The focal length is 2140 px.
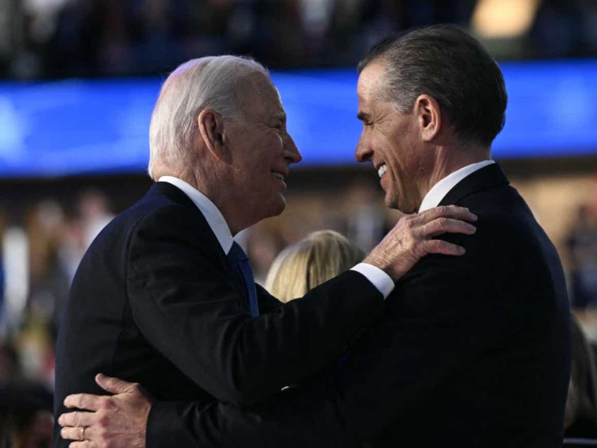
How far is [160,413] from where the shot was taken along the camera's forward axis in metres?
4.25

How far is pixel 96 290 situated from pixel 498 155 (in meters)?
20.5

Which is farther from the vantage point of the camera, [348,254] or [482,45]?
[348,254]

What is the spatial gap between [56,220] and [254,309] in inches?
881

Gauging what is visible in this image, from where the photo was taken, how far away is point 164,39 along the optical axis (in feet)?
80.9

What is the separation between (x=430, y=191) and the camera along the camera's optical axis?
15.3ft

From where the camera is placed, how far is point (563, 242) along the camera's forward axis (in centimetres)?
2165

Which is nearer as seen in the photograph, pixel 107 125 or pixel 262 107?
pixel 262 107

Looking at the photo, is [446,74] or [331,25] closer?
[446,74]

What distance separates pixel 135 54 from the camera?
2489 cm

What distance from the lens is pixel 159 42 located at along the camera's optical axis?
24687 mm

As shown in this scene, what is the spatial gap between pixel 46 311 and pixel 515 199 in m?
16.7

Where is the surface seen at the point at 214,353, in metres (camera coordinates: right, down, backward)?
(-0.16, 0.24, -4.03)

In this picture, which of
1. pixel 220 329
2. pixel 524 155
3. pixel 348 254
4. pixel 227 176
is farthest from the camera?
pixel 524 155

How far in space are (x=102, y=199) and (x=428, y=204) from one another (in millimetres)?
21622

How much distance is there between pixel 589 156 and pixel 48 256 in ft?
24.4

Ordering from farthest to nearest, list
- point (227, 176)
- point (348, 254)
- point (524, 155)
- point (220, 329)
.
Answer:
point (524, 155) > point (348, 254) > point (227, 176) > point (220, 329)

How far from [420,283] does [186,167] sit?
761mm

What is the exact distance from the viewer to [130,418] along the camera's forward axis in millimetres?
4253

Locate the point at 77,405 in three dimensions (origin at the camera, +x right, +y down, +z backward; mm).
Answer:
(-452, 370, -4375)

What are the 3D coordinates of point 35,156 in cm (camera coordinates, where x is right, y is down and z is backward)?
(-314, -81, -2558)

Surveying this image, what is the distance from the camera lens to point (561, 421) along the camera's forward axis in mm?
4421

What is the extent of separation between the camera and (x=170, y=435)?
4.21 meters
